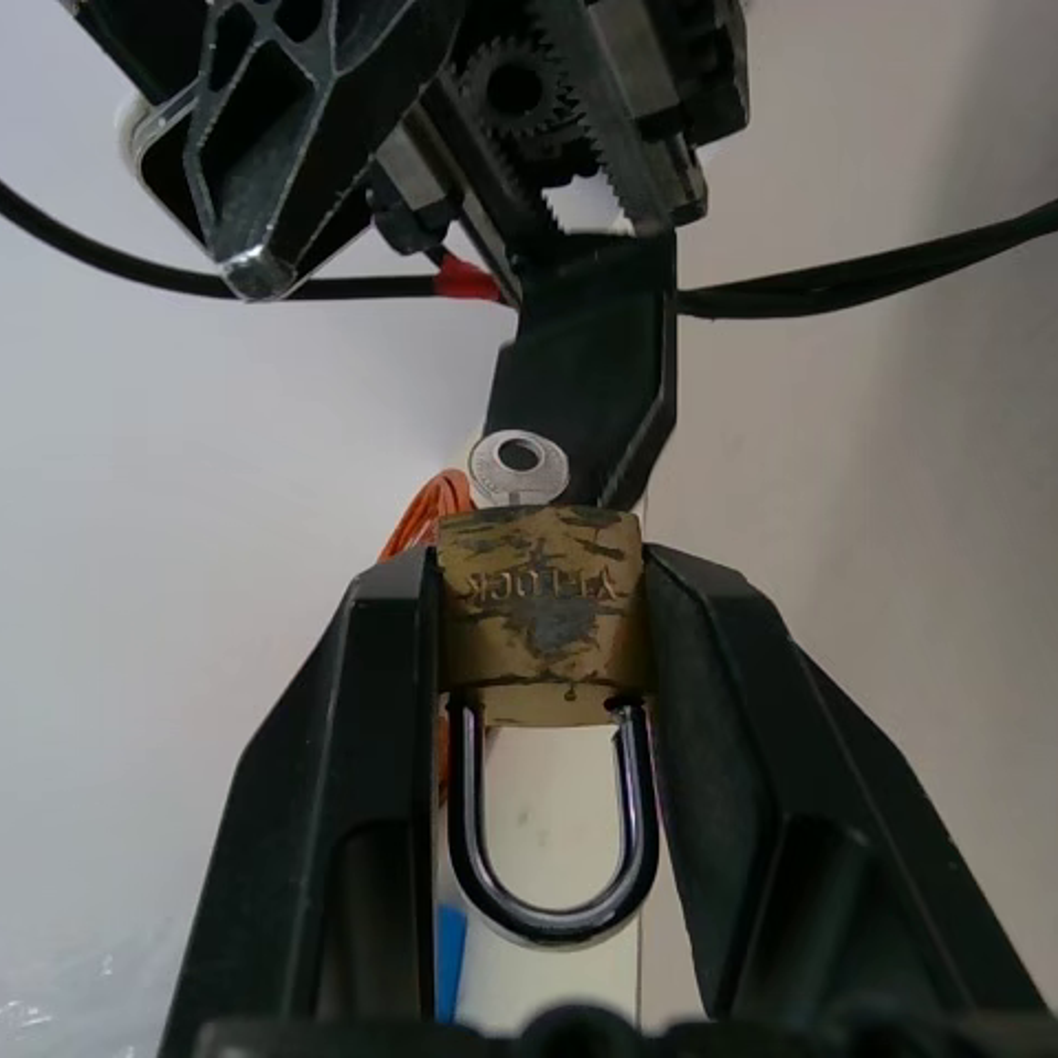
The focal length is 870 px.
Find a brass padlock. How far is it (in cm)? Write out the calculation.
Position in the image: (545, 640)
Opposite edges: (543, 507), (547, 725)
Size in the image = √((547 − 543)² + (725 − 507)²) = 218 px
Actual size ≈ 2.4 cm
Distance from the camera = focal length × actual size / size in the image = 870 × 2.4 / 218 = 9.6 cm
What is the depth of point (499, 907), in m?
0.080
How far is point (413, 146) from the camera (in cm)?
13.9
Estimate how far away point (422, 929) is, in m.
0.065
